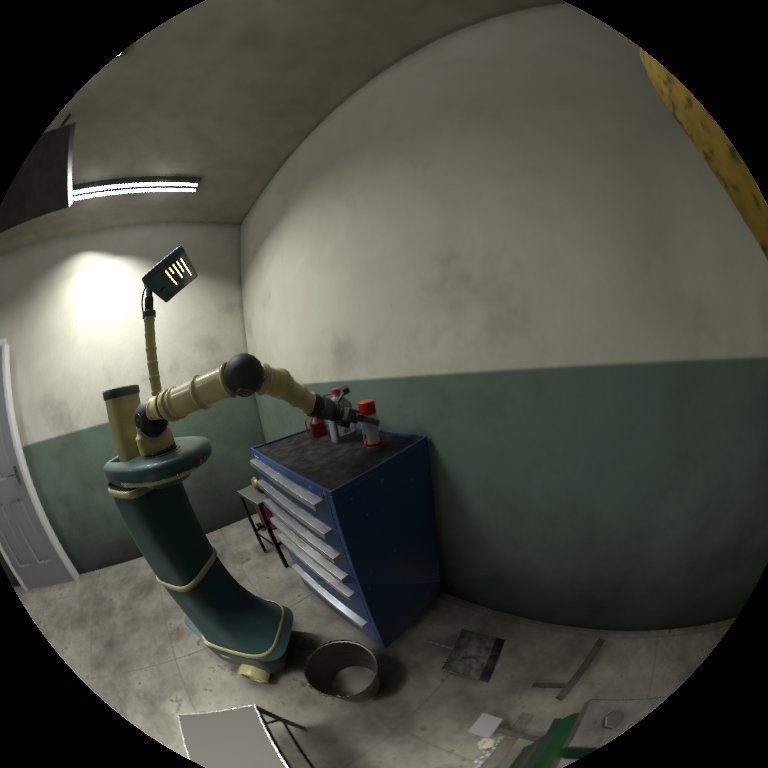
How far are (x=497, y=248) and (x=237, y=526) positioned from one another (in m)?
2.694

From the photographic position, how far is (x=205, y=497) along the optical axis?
1724mm

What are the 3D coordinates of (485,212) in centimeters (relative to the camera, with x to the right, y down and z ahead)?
(31.6, -53.4, 62.6)

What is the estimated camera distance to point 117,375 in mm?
1222

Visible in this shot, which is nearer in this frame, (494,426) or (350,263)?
(494,426)

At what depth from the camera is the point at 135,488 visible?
448 mm

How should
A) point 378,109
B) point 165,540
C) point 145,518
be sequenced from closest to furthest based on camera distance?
1. point 145,518
2. point 165,540
3. point 378,109

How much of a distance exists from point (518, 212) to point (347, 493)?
37.51 inches

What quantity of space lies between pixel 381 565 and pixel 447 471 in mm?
431

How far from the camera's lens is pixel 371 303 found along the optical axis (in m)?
1.014

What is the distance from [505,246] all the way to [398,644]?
5.443 ft

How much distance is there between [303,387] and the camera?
70.5 cm

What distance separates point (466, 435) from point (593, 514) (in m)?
0.541

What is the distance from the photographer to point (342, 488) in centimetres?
64.4

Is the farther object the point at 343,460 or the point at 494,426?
the point at 343,460

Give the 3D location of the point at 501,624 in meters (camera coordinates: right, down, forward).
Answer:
(0.561, 1.147, 0.734)

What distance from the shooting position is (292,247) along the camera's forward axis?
1354 millimetres

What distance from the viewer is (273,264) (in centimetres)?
155.0

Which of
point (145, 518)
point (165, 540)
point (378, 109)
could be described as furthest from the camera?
point (378, 109)

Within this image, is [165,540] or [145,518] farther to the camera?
[165,540]

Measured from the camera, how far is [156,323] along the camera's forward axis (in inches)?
58.23

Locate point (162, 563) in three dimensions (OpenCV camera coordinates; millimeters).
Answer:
(-723, 586, 454)

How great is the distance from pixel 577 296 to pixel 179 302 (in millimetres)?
2576
